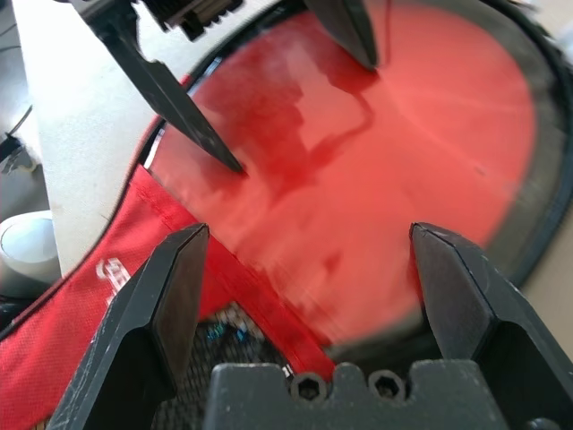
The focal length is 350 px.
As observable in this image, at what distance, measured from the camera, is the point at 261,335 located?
12.3 cm

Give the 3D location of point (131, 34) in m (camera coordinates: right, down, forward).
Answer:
(-0.056, -0.067, 0.130)

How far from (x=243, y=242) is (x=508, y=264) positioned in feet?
0.30

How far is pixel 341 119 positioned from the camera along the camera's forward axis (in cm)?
14.9

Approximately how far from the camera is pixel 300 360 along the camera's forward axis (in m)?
0.12

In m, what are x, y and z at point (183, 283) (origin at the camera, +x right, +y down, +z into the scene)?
(-0.026, 0.018, 0.093)

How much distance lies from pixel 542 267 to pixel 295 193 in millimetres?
87

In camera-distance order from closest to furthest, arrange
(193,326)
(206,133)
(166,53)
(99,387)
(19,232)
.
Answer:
(99,387), (193,326), (206,133), (166,53), (19,232)

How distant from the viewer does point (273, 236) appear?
0.449ft

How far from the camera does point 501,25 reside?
14.5cm

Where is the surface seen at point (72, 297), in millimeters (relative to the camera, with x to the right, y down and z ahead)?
(-85, 34, 142)

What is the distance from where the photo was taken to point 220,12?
0.529 ft

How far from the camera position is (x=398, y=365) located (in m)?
0.11

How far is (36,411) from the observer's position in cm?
12.3

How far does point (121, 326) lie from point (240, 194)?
0.08 m

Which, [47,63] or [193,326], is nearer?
[193,326]

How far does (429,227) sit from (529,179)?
0.04 meters

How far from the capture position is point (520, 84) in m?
0.13

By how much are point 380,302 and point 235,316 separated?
52 millimetres

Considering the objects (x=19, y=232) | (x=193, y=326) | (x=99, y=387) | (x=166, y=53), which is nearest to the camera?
(x=99, y=387)

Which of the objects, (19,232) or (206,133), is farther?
(19,232)

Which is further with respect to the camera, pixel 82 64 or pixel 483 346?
pixel 82 64

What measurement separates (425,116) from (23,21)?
1.029 feet
